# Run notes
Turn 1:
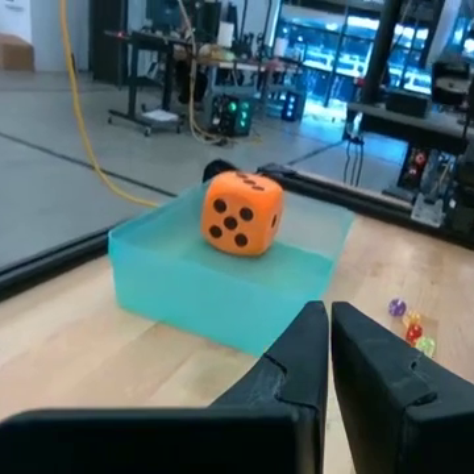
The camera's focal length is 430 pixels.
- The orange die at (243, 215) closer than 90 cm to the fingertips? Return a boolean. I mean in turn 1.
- True
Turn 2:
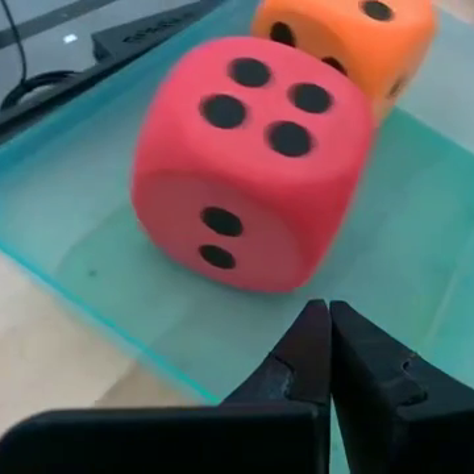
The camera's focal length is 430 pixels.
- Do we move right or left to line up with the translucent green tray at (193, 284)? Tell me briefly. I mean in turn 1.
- Left!
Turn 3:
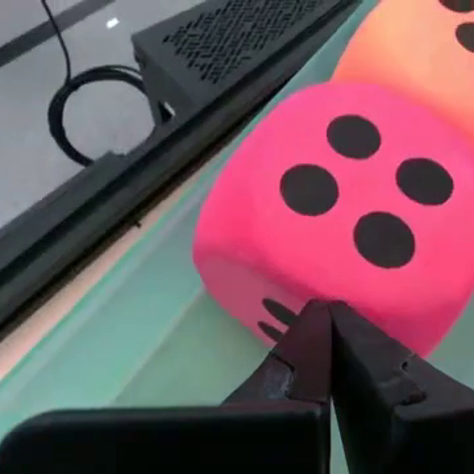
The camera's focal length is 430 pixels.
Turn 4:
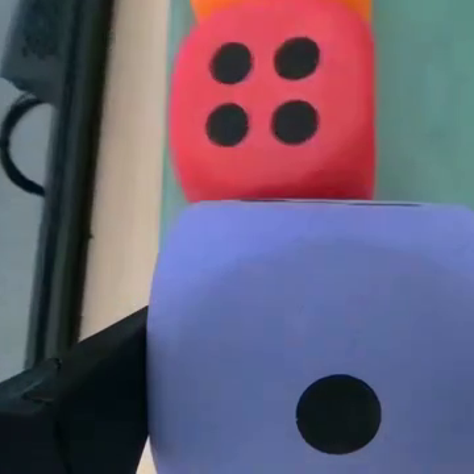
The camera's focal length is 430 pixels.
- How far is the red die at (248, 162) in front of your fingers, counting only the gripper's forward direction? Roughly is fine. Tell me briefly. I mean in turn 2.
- About 4 cm along the axis.
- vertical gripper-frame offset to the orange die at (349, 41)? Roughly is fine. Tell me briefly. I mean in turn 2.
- Target offset 7 cm up.
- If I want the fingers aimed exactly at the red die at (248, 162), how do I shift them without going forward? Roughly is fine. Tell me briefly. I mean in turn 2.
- Correction is 2 cm left and 3 cm up.
